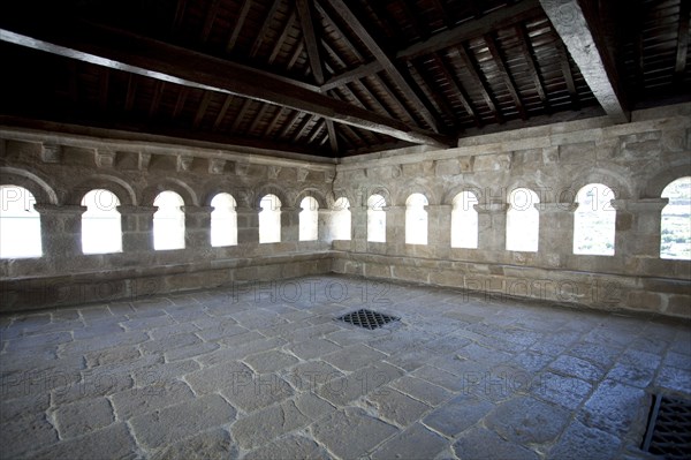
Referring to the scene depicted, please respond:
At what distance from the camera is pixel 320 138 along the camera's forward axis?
346 inches

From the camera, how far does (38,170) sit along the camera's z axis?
216 inches

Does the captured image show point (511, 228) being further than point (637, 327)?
Yes

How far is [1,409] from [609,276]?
746cm

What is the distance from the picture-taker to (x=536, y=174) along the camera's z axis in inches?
242

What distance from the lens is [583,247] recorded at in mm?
5852

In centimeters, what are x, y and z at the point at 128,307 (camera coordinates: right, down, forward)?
(-358, 127, 557)

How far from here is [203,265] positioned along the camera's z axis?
705cm

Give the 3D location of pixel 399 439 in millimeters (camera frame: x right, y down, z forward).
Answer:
(363, 1422, 2291)

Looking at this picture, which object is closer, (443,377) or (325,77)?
(443,377)

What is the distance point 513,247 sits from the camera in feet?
21.6

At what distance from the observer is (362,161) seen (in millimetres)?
8711

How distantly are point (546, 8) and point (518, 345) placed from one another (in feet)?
11.1

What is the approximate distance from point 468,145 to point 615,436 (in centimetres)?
558

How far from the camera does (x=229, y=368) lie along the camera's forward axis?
11.0 ft

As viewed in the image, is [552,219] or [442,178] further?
[442,178]

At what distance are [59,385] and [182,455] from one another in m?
1.76

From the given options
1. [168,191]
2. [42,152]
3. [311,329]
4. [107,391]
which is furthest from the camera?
[168,191]

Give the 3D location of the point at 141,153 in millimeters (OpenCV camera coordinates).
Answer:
(-3788, -1408, 6258)

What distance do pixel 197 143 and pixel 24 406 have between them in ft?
17.1

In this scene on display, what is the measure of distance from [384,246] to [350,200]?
1599mm

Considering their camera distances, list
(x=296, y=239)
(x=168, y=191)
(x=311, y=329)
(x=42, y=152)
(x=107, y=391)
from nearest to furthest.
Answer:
(x=107, y=391)
(x=311, y=329)
(x=42, y=152)
(x=168, y=191)
(x=296, y=239)

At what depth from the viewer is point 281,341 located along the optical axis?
4055 millimetres
